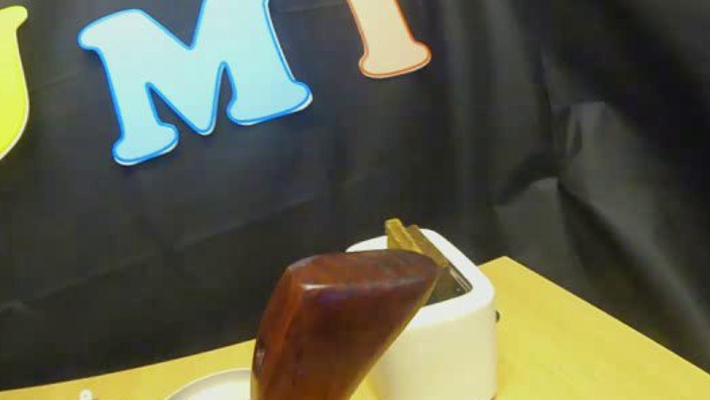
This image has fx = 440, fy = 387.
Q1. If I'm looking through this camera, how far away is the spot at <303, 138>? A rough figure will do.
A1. 76 centimetres

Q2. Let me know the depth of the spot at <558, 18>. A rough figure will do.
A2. 74 centimetres

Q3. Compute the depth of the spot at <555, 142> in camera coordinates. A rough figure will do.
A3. 87 centimetres

